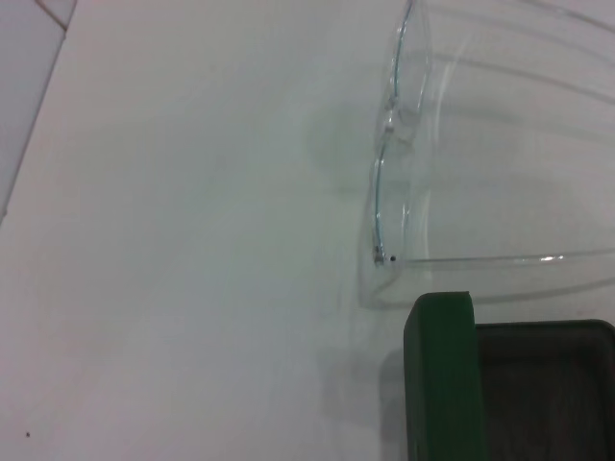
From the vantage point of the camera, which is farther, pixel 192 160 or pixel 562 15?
pixel 192 160

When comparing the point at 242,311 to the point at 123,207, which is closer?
the point at 242,311

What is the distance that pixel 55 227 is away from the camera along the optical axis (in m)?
0.361

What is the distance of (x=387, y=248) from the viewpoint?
0.944ft

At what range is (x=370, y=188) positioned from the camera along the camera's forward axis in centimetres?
30.3

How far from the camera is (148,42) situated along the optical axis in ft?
1.291

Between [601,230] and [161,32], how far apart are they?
0.963ft

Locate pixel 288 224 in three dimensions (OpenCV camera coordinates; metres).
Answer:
(-0.007, -0.005, 0.311)

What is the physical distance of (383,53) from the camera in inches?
13.01

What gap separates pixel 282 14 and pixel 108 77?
12.5 centimetres

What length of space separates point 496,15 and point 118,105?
0.769 feet

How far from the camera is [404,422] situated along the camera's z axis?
25.6 centimetres

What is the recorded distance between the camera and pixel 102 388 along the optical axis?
311mm

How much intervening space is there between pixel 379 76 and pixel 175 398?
20.3 cm

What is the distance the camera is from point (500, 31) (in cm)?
31.1

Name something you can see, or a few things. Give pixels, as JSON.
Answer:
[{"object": "clear glasses", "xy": [384, 192]}, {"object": "green glasses case", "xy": [441, 376]}]

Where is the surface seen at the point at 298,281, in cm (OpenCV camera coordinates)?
(-0.2, 2.5, 29.7)
